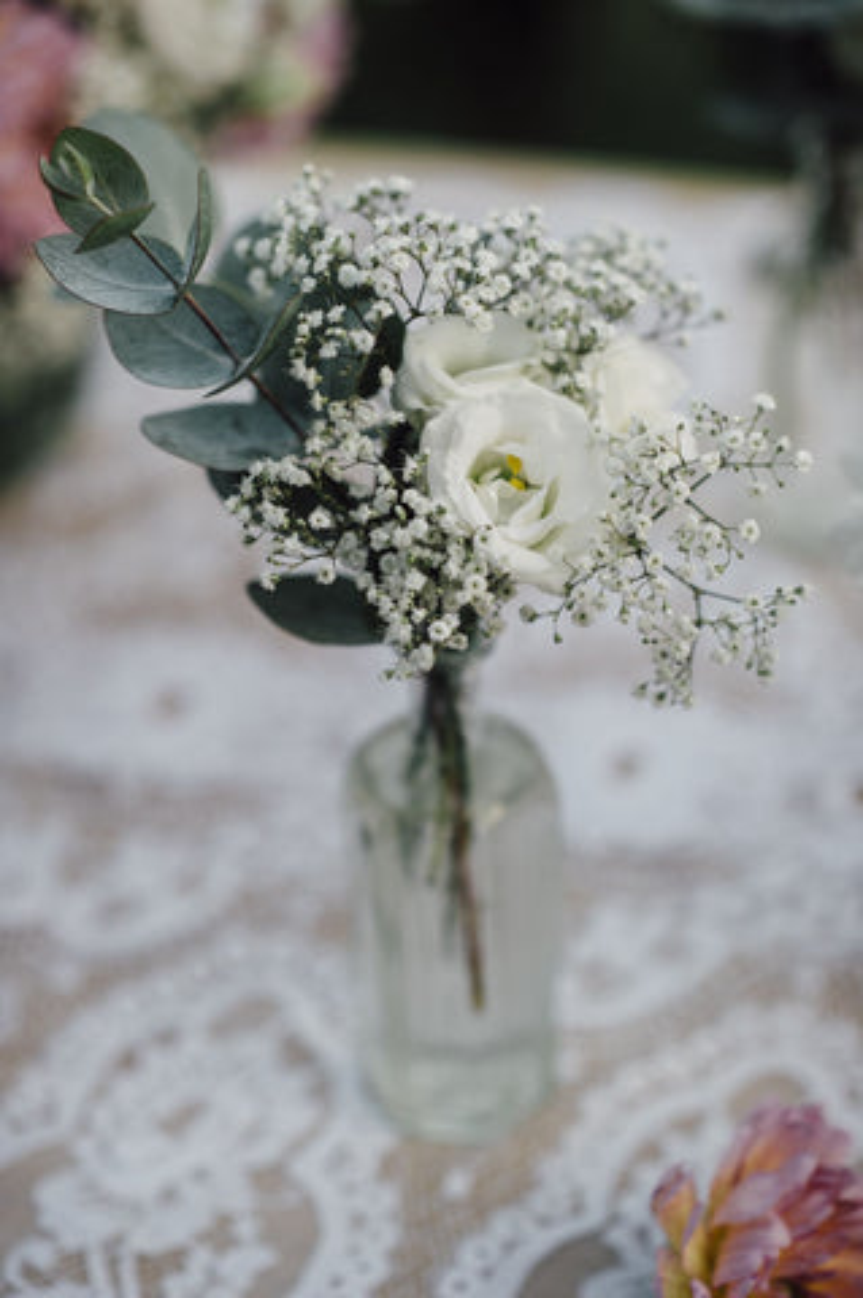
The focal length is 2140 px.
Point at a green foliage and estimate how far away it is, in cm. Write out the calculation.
Pixel: (196, 325)
Edges: (87, 125), (374, 639)
Span in pixels = sqrt((374 - 87)^2 + (639 - 125)^2) = 589 px
True span: about 13.6 cm
Depth = focal length * true span / span in pixels = 2140 * 13.6 / 589 = 49.4 cm
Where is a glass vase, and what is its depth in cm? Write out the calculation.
Pixel: (455, 915)
Edges: (450, 671), (461, 1137)
Span in pixels = sqrt((461 - 450)^2 + (1137 - 671)^2) = 466 px
True span: about 12.5 cm
Depth = focal length * true span / span in pixels = 2140 * 12.5 / 466 = 57.4 cm
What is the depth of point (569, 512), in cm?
46.8
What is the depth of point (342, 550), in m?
0.480
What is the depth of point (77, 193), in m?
0.465
